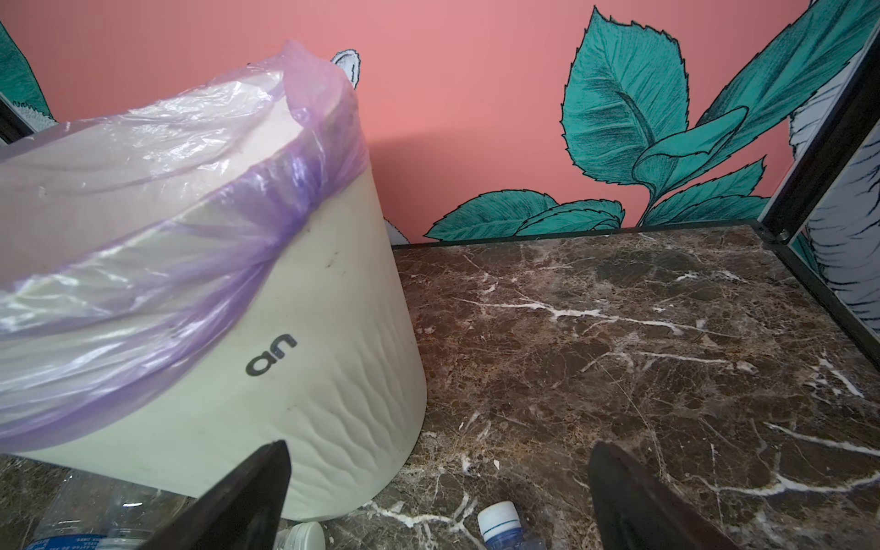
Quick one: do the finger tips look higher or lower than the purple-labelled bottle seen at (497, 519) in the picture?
higher
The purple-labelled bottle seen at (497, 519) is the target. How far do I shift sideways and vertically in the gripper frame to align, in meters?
0.050 to the right; 0.174 down
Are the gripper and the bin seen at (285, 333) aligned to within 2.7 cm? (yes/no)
no
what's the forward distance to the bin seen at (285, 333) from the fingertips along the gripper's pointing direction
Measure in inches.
2.2
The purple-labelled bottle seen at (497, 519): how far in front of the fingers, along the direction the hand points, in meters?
0.076
